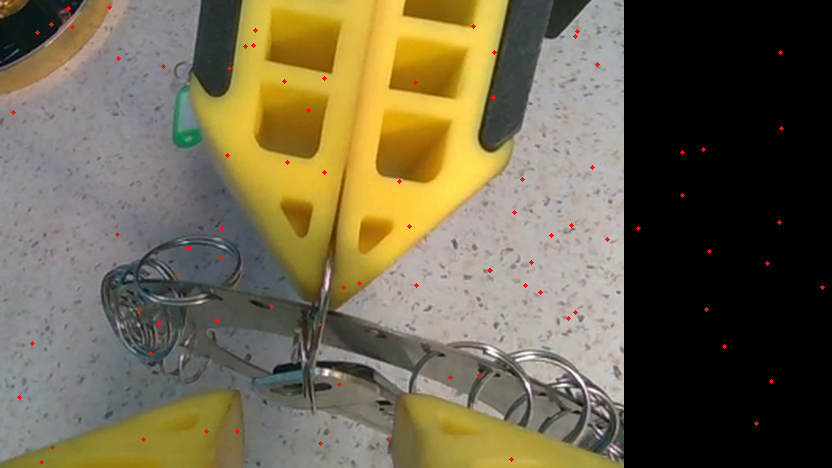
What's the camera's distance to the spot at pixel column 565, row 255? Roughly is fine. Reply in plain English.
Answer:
27 cm from the camera.
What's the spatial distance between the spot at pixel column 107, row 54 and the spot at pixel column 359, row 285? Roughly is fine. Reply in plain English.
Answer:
Around 39 cm.
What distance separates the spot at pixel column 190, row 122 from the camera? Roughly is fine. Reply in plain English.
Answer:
I'd say 37 cm.
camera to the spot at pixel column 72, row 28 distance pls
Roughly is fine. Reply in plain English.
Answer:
Looks like 43 cm.
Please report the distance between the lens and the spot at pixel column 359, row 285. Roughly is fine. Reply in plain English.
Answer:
Close to 10 cm.
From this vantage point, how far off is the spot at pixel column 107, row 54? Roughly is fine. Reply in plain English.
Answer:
Depth: 43 cm.
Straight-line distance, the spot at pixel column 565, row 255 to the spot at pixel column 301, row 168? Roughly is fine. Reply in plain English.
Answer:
About 21 cm apart.
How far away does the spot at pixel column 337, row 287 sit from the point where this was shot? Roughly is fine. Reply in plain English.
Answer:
That's 10 cm.
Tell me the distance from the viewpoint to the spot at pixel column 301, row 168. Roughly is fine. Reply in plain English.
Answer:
Approximately 9 cm.
